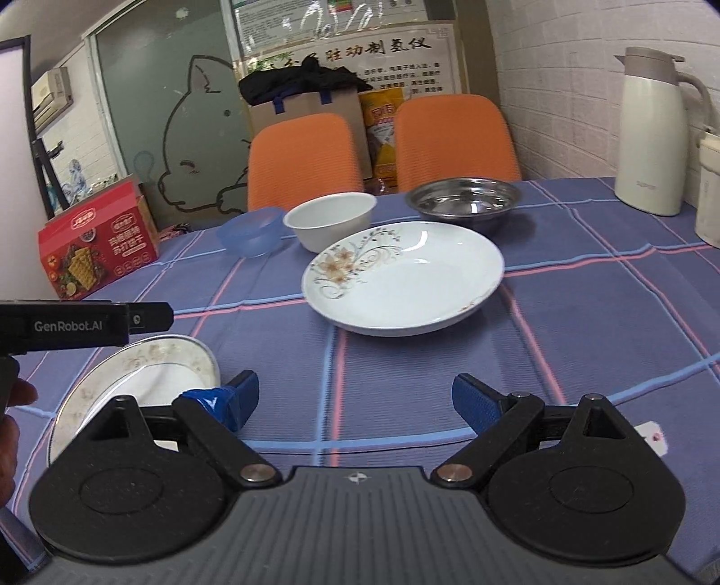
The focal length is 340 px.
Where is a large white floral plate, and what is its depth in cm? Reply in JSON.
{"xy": [405, 279], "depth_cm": 32.5}
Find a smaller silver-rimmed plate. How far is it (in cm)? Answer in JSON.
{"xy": [134, 383], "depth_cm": 23.9}
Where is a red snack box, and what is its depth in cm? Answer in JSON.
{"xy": [96, 245], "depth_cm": 45.3}
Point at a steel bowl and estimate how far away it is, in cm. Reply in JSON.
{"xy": [465, 198], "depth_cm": 41.7}
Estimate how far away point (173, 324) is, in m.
0.338
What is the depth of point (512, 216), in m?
0.405
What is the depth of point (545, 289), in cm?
27.3
